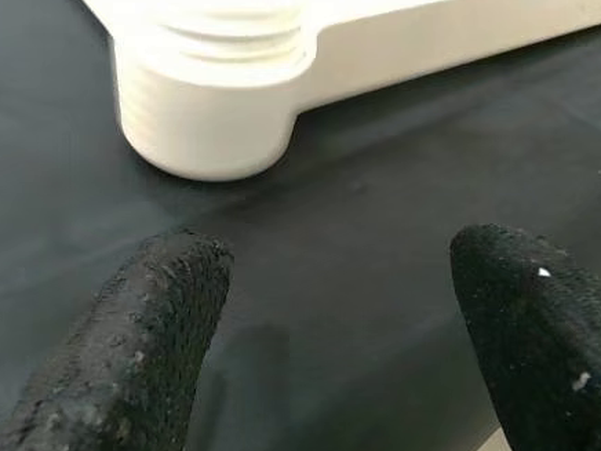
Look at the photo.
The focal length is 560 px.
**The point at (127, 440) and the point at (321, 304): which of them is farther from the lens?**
the point at (321, 304)

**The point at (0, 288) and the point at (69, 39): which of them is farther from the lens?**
the point at (69, 39)

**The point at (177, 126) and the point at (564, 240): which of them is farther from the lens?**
the point at (564, 240)

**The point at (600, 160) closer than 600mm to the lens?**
yes

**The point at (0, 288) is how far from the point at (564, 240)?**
186mm

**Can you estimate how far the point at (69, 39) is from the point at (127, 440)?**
204mm

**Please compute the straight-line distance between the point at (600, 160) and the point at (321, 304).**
156mm

